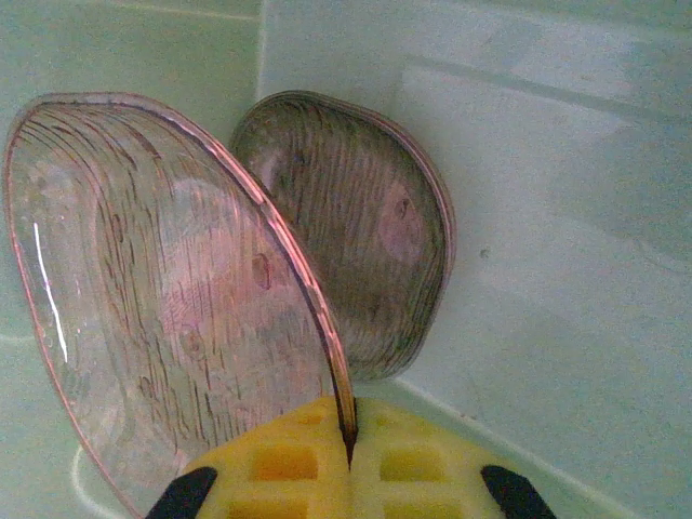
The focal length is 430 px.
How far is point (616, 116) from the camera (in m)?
0.156
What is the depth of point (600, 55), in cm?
15.2
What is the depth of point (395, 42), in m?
0.193
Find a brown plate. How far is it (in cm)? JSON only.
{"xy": [359, 191], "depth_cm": 20.3}
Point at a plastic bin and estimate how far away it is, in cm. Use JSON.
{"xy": [548, 108], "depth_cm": 16.7}
